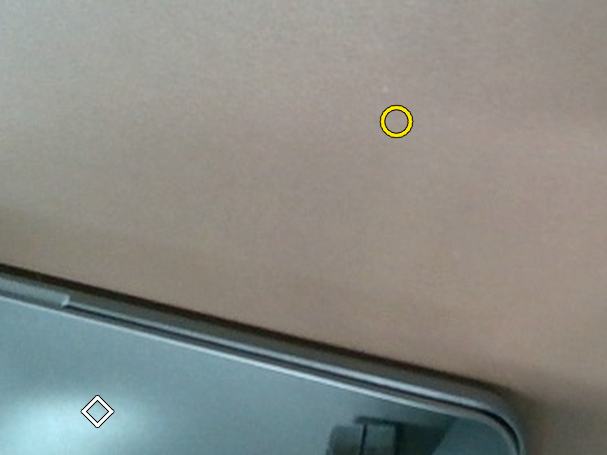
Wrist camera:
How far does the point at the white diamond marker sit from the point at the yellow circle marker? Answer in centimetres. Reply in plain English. The point at the yellow circle marker and the point at the white diamond marker are 12.9 centimeters apart.
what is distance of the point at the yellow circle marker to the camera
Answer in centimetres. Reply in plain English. The distance between the lens and the point at the yellow circle marker is 14.0 centimeters.
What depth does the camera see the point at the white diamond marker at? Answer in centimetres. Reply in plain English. Measured from the camera, the point at the white diamond marker is 21.5 centimeters away.
